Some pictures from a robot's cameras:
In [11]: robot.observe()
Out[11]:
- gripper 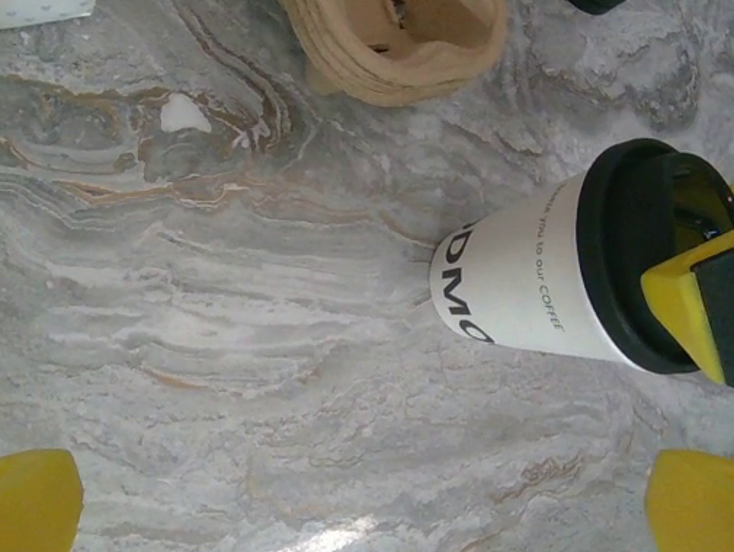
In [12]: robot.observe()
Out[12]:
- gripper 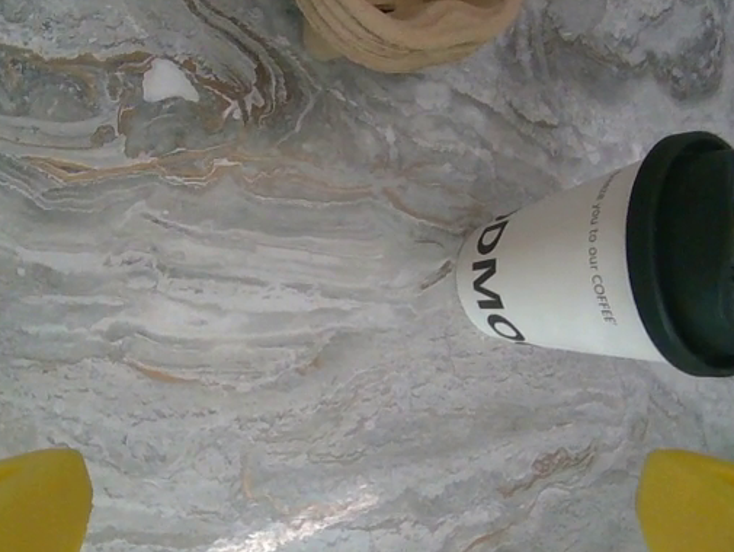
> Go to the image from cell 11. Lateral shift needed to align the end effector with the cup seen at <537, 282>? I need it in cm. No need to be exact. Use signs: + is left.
-7
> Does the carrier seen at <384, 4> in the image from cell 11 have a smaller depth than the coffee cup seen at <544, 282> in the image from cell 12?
no
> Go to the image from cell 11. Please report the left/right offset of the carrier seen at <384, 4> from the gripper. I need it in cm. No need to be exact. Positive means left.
-1
